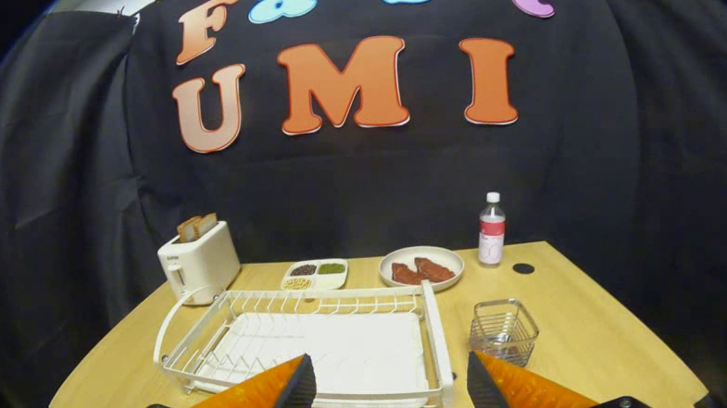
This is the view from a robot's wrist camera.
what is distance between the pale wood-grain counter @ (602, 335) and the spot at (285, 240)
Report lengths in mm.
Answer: 842
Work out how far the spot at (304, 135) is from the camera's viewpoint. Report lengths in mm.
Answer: 801
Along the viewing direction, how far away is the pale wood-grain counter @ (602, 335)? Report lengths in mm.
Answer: 321
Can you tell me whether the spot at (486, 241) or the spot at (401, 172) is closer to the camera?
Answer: spot at (486, 241)
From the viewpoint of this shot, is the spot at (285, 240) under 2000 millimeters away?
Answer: yes
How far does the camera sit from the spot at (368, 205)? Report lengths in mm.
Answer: 835
